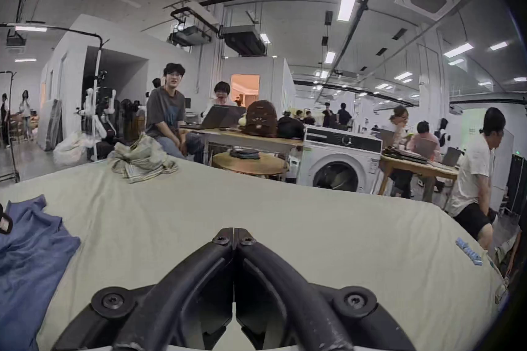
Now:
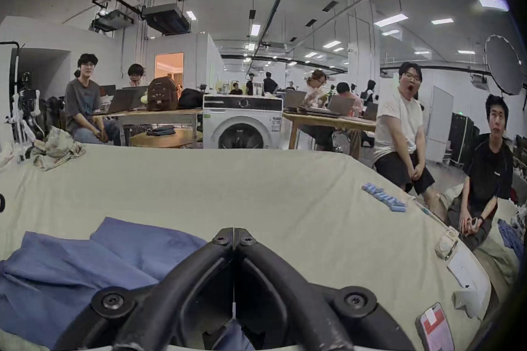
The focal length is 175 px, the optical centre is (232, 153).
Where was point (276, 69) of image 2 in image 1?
[346, 99]
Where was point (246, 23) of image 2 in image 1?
[319, 49]
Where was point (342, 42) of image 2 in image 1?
[413, 74]
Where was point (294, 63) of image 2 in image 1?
[364, 94]
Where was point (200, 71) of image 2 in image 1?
[275, 95]
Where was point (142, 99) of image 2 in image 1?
[240, 121]
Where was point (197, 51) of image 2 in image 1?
[273, 75]
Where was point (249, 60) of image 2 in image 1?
[320, 87]
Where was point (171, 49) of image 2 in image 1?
[247, 70]
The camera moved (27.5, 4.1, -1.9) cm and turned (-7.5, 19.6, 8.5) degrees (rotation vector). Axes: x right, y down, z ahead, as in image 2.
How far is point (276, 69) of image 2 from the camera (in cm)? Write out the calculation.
In image 1: (346, 99)
Lens distortion: too large to triangulate
Depth by eye ≈ 710.1 cm
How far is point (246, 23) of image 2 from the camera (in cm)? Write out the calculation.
In image 1: (319, 49)
Lens distortion: too large to triangulate
Depth by eye ≈ 609.0 cm
